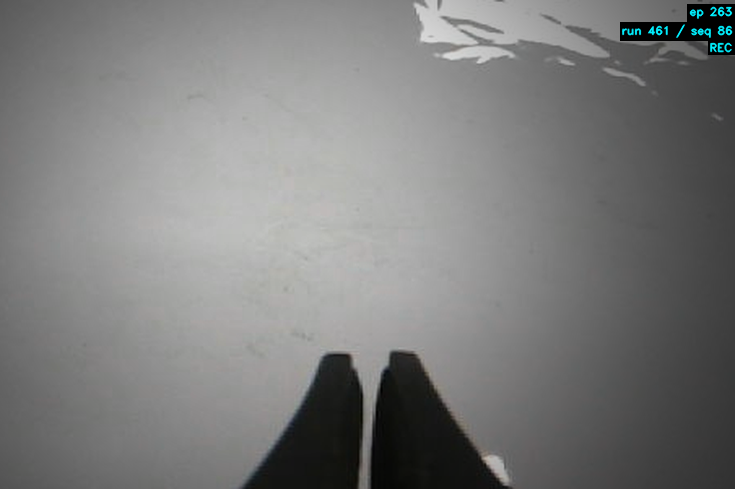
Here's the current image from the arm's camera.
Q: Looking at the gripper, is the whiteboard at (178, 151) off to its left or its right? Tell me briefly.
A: The whiteboard at (178, 151) is positioned to the gripper's left.
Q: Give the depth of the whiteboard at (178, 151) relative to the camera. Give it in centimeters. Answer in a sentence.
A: Along the camera's viewing axis, the whiteboard at (178, 151) is 20.7 centimeters out.
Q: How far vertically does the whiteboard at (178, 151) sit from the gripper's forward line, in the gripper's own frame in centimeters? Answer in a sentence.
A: Relative to where the jaws point in the wrist view, the whiteboard at (178, 151) is 0.7 centimeters up.
